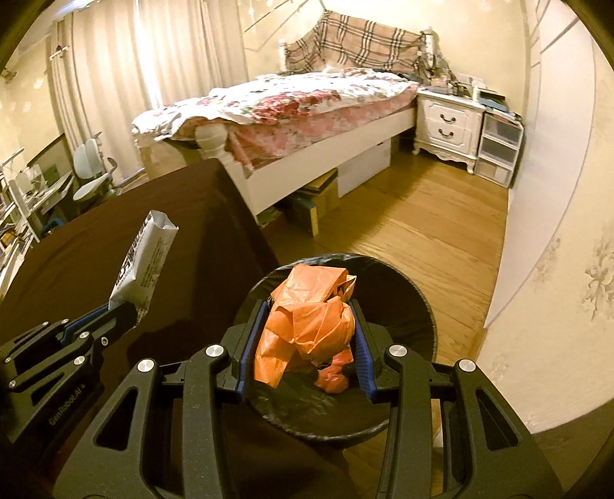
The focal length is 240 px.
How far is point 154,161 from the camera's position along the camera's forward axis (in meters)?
1.522

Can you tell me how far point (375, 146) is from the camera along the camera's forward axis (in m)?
1.303

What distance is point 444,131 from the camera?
1383 mm

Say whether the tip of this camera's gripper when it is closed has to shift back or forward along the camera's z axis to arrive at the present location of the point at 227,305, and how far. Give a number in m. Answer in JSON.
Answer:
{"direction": "forward", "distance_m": 0.129}

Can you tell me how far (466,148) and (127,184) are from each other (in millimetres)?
3364

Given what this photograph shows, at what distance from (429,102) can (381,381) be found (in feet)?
6.180

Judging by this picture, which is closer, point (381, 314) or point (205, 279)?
point (205, 279)

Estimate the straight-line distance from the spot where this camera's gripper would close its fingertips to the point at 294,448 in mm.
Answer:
167

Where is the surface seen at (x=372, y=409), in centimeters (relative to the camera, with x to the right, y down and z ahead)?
(7.4, 18.4, 21.7)

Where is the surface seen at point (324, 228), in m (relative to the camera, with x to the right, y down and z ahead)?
(0.080, -0.092, 1.127)

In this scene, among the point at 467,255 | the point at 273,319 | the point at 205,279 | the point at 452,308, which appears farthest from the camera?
the point at 467,255

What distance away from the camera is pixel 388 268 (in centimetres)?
32.8

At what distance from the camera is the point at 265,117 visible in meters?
0.649

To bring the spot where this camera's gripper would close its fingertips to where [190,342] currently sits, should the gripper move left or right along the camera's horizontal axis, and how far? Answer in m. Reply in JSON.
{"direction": "left", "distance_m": 0.086}

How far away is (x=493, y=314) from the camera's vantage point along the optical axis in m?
0.585

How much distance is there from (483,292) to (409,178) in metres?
0.924

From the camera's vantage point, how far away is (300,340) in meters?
0.089

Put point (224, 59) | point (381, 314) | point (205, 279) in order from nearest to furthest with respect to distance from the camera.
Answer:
point (205, 279), point (381, 314), point (224, 59)

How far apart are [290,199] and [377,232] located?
0.432 meters

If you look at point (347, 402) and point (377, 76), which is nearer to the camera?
point (347, 402)

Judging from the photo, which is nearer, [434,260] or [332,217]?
[434,260]

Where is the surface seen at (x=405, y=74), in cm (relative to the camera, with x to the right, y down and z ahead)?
(76.8, -136.2, 136.9)

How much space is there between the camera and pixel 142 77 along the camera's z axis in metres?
1.617

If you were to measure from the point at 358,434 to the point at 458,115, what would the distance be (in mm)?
1851

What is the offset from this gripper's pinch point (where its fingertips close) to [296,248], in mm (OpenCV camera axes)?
(-51, -33, 917)

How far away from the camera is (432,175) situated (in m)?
1.427

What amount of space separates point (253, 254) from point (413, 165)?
1538 mm
